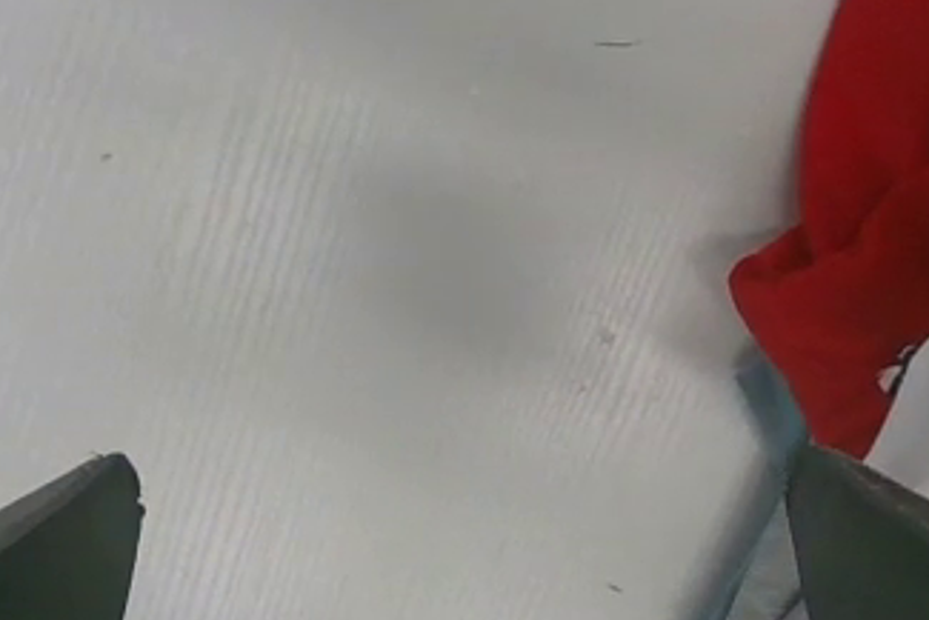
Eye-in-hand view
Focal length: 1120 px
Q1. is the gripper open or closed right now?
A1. Open, jaws wide apart

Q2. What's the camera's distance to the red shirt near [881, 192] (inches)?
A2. 13.0

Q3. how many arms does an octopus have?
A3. Eight

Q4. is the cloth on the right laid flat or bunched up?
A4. It's bunched up, with visible folds and creases.

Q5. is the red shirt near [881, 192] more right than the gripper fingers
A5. Yes

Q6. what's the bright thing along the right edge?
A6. It's a piece of red fabric, likely a garment.

